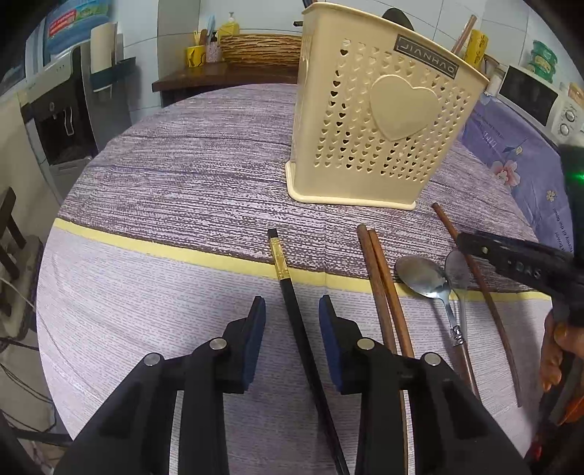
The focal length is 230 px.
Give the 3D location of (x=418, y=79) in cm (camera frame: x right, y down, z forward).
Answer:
(8.1, -10.6, 9.7)

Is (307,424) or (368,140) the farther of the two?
(368,140)

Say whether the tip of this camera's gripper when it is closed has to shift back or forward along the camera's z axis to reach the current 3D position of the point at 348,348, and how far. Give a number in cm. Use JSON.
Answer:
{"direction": "back", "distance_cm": 5.7}

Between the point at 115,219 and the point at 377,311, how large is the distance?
0.729ft

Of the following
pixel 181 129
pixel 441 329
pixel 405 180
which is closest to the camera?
pixel 441 329

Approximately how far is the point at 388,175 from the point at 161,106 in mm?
883

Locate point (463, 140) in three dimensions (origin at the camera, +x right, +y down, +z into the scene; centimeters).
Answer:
(74.1, -45.3, 67.7)

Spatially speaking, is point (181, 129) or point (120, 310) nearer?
point (120, 310)

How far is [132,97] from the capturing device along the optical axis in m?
0.562

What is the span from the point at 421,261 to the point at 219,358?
0.154 m

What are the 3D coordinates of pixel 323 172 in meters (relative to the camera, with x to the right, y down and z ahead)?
(0.024, -0.056, 0.167)

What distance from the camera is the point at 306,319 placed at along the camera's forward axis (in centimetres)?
12.8

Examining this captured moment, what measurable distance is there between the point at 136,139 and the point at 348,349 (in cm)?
34.0

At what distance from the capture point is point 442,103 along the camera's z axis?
0.108 m

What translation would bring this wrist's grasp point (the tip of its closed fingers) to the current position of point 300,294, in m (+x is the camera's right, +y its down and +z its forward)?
(0.005, -0.004, 0.007)

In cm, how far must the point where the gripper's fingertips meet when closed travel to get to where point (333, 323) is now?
4.5

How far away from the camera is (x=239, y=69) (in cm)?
57.9

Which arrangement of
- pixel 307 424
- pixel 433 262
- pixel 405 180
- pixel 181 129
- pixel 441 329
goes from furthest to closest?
pixel 181 129 > pixel 405 180 > pixel 433 262 > pixel 441 329 > pixel 307 424

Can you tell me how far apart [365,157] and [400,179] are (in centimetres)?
4.4

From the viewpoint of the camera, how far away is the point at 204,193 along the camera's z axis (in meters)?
0.180

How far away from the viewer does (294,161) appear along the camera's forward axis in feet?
0.571

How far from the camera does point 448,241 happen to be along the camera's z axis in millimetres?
186

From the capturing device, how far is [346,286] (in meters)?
0.145

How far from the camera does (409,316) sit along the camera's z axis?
0.443ft

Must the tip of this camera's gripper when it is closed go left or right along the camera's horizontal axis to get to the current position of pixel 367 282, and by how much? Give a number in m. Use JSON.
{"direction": "right", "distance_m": 0.052}

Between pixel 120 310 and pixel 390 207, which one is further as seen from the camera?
pixel 390 207

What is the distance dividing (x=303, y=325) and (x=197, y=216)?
114mm
